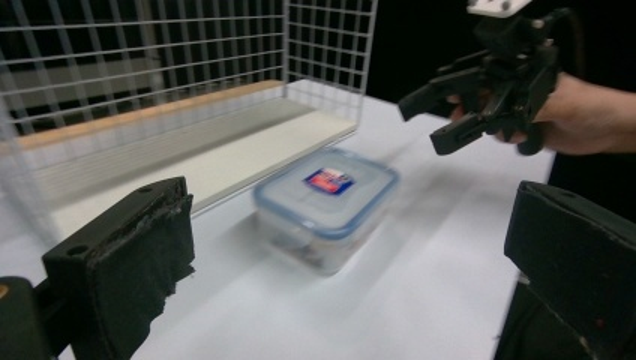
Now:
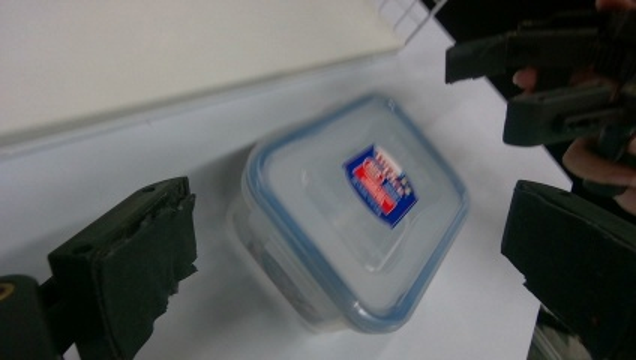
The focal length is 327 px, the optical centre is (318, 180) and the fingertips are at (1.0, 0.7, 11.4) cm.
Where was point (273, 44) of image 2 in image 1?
[267, 154]
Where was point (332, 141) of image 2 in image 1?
[295, 173]
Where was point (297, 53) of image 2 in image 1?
[283, 153]
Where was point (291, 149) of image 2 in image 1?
[274, 182]
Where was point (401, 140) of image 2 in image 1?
[341, 162]
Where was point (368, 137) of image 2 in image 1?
[318, 166]
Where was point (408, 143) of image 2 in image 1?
[347, 162]
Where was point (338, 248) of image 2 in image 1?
[306, 209]
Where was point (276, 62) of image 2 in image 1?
[271, 161]
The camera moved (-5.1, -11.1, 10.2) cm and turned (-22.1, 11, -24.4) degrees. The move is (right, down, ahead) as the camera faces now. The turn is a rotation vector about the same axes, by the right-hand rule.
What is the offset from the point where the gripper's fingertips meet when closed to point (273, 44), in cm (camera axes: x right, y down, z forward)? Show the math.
In image 1: (267, 154)
Lens distortion: small
With the camera's turn undone = (267, 154) rotated by (22.1, -11, 24.4) degrees = (238, -24)
Parallax in y = -24 − 44 = -68 px
Pixels from centre = -24 − 180 = -204 px
Depth = (focal length × move down − pixels from centre × move ahead) ÷ parallax = (327 × (-11.1) − (-204) × 10.2) ÷ (-68) = (-3629.7 − (-2080.8)) ÷ (-68) = -1548.9 ÷ (-68) = 22.8 cm
Right of the camera = (x − centre x) × depth ÷ focal length = (273 − 318) × 22.8 ÷ 327 = -3.1 cm
Down from the camera = (y − centre y) × depth ÷ focal length = (44 − 180) × 22.8 ÷ 327 = -9.5 cm
Offset = (right, down, depth) − fingertips = (-3.1, -9.5, 22.8) − (1.0, 0.7, 11.4) = (-4.1, -10.2, 11.4) cm
Would the fingertips close on that exact spot? no
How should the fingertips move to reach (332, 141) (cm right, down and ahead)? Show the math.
In image 1: (295, 173)
Lens distortion: small
With the camera's turn undone = (295, 173) rotated by (22.1, -11, 24.4) degrees = (261, 15)
Parallax in y = 15 − 141 = -126 px
Pixels from centre = 15 − 180 = -165 px
Depth = (focal length × move down − pixels from centre × move ahead) ÷ parallax = (327 × (-11.1) − (-165) × 10.2) ÷ (-126) = (-3629.7 − (-1683)) ÷ (-126) = -1946.7 ÷ (-126) = 15.5 cm
Right of the camera = (x − centre x) × depth ÷ focal length = (332 − 318) × 15.5 ÷ 327 = 0.7 cm
Down from the camera = (y − centre y) × depth ÷ focal length = (141 − 180) × 15.5 ÷ 327 = -1.8 cm
Offset = (right, down, depth) − fingertips = (0.7, -1.8, 15.5) − (1.0, 0.7, 11.4) = (-0.3, -2.5, 4.1) cm
Would the fingertips close on that exact spot? no
